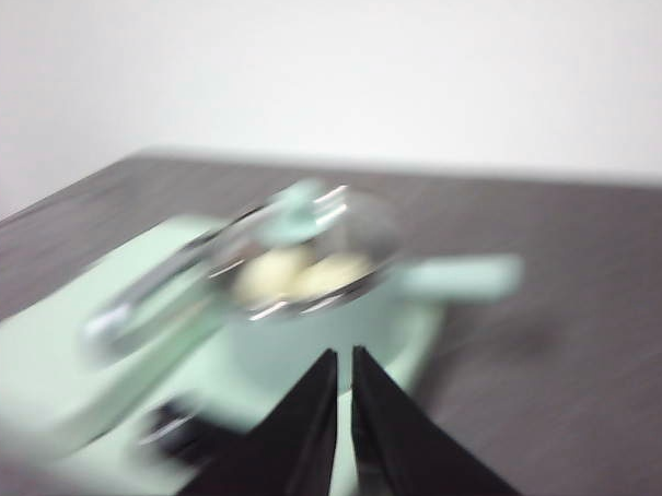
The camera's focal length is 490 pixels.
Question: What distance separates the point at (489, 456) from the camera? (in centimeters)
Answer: 36.8 cm

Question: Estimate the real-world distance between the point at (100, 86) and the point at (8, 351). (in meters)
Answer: 0.806 m

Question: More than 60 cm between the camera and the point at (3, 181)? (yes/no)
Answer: yes

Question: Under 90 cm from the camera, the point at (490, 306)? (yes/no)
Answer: yes

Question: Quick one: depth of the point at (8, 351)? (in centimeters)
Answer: 41.3 cm

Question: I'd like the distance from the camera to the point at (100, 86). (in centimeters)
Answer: 106.0 cm

